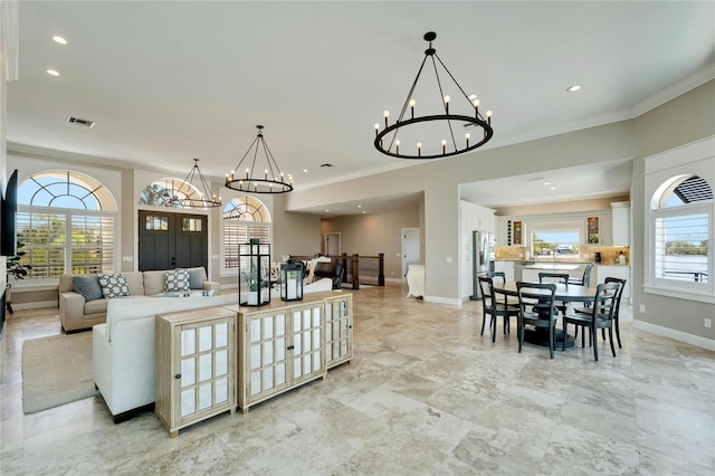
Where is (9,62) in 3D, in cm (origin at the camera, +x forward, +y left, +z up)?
(299, 331, 167)

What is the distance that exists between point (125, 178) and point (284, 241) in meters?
4.88

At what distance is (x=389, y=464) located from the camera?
192 centimetres

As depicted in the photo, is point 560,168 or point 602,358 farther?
point 560,168

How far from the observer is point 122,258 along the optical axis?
7.61m

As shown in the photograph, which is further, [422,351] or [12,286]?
[12,286]

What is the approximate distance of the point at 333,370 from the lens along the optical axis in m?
3.35

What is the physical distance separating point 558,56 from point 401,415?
153 inches

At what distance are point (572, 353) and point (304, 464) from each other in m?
3.60

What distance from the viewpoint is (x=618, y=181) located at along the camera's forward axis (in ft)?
21.3

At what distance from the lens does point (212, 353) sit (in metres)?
2.37

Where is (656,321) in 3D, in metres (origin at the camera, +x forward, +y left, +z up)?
(4.62, -4.40, -1.23)

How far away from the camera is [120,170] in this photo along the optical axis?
25.0 ft

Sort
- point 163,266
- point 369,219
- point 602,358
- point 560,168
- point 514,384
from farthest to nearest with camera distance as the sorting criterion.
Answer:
point 369,219
point 163,266
point 560,168
point 602,358
point 514,384

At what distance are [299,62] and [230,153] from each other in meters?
3.94

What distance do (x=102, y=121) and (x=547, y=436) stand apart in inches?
276

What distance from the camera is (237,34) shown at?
297 centimetres

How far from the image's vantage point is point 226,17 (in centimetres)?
275

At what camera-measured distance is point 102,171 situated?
735 centimetres

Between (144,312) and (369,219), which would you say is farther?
(369,219)

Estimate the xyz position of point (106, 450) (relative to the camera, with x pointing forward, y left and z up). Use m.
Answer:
(2.05, 1.64, -1.39)

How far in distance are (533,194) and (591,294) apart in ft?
15.6

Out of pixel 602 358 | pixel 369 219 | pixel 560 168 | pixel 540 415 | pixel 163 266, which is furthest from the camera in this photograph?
pixel 369 219
